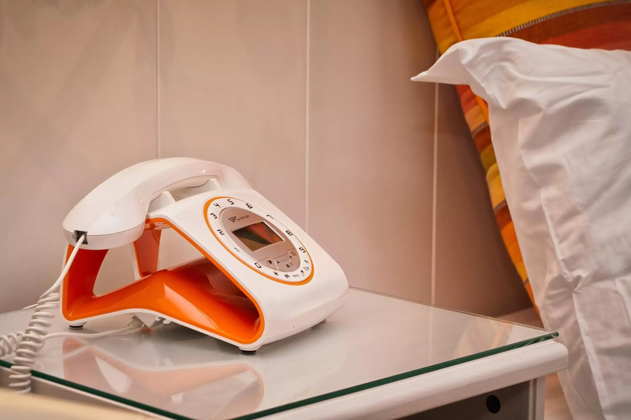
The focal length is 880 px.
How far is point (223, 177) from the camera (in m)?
0.902
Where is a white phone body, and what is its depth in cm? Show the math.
Position in the image: (218, 238)
Opposite edges: (100, 185), (344, 296)
Apparent size = sqrt((344 - 100)^2 + (296 - 185)^2) = 268 px
True size ≈ 24.5 cm
Depth = focal length * true size / apparent size = 880 * 24.5 / 268 = 80.4 cm
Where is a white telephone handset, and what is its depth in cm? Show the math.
Position in the image: (134, 199)
Opposite edges: (64, 231), (229, 167)
Apparent size = sqrt((229 - 64)^2 + (231 - 167)^2) = 177 px
True size ≈ 15.7 cm
Depth = focal length * true size / apparent size = 880 * 15.7 / 177 = 78.1 cm
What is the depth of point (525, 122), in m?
0.965
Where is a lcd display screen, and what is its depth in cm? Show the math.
Position in the image: (257, 235)
Opposite edges: (232, 232), (282, 238)
Apparent size = sqrt((282 - 232)^2 + (238 - 232)^2) = 50 px
True size ≈ 4.8 cm
Depth = focal length * true size / apparent size = 880 * 4.8 / 50 = 84.5 cm
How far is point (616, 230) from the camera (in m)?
0.899
